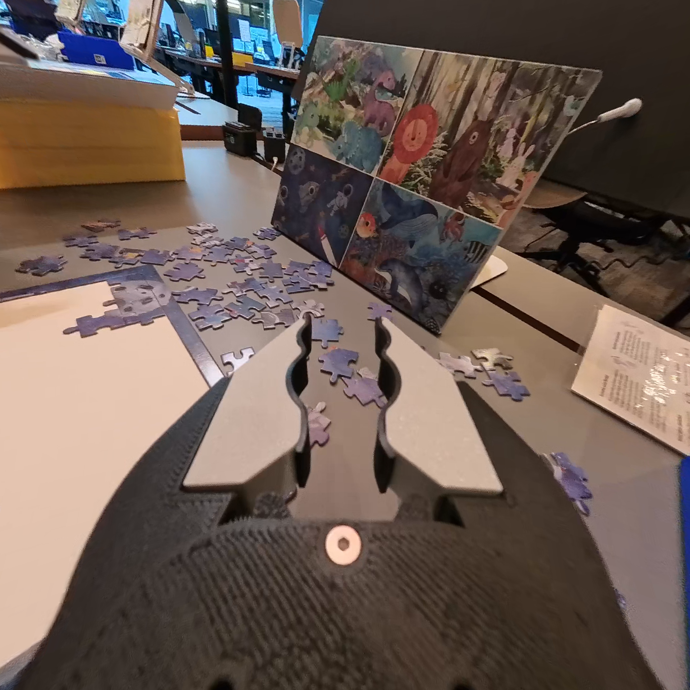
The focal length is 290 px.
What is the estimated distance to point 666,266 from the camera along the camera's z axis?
8.217 feet

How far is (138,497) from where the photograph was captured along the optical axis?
2.38 inches

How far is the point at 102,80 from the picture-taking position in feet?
1.16

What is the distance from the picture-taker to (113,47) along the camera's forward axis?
1.42 metres

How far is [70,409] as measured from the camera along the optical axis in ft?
0.63

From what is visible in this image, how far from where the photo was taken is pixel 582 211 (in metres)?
1.62

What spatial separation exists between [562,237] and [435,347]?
318.0cm

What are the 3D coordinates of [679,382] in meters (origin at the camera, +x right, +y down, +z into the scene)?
(0.344, 0.039, 0.297)

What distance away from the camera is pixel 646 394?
0.28 m

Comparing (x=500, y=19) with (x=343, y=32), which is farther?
(x=343, y=32)

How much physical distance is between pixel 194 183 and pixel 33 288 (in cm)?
34.5

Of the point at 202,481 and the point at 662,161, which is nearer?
the point at 202,481

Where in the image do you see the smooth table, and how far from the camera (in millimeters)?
(224, 194), 503 millimeters

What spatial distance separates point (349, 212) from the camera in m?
0.34

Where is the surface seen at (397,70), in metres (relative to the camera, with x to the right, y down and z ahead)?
(0.052, -0.270, 0.285)

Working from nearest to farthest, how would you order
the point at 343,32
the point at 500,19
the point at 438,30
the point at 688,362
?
the point at 500,19 → the point at 438,30 → the point at 688,362 → the point at 343,32

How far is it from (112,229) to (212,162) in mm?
346

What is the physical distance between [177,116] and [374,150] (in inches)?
14.24
